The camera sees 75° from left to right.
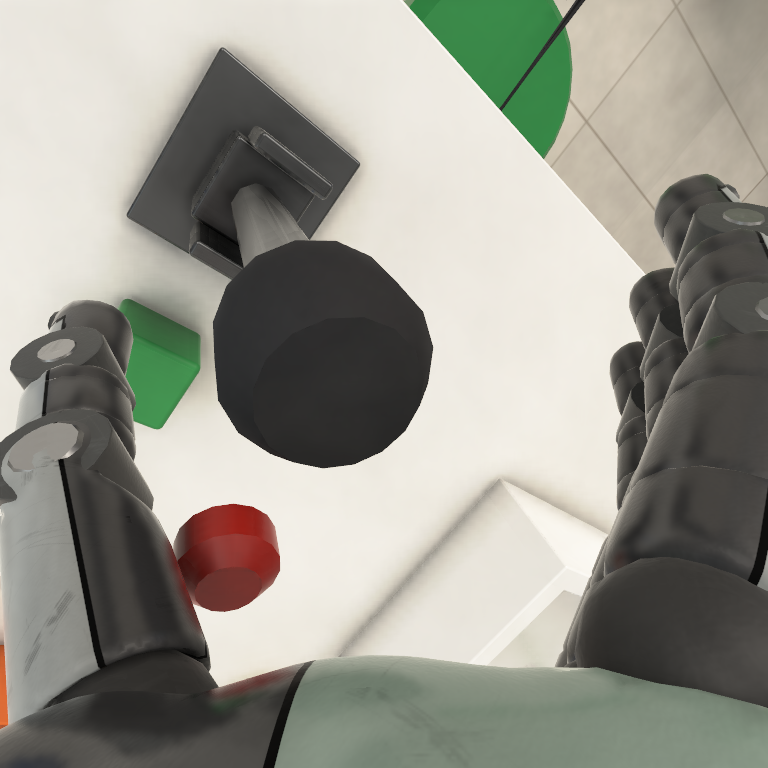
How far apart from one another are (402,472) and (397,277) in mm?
178

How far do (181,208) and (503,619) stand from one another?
385 millimetres

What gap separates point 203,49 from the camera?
25.7 cm

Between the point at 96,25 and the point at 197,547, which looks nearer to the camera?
the point at 197,547

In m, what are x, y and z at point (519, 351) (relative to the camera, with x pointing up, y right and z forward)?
(0.027, 0.112, 0.415)

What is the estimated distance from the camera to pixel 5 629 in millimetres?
68

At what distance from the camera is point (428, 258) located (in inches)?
13.79

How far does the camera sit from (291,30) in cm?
26.4

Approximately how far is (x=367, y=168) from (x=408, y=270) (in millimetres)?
73

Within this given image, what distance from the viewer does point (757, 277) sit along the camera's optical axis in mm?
76

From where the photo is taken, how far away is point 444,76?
0.296 m

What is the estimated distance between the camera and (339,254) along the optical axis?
0.096m

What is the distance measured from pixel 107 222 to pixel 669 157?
160.6 cm

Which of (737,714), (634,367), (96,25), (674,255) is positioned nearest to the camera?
(737,714)

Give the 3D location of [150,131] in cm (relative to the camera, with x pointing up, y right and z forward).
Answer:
(13.4, -12.4, 26.7)

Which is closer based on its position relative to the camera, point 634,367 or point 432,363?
point 634,367

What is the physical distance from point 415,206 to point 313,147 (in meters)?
0.079

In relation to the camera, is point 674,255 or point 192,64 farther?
point 192,64

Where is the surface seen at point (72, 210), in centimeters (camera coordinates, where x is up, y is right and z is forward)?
(9.5, -17.0, 27.4)

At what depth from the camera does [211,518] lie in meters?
0.095

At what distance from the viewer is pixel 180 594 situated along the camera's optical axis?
2.89 inches

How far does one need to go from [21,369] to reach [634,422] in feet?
0.458

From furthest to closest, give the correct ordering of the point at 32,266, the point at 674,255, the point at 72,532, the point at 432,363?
the point at 432,363 → the point at 32,266 → the point at 674,255 → the point at 72,532
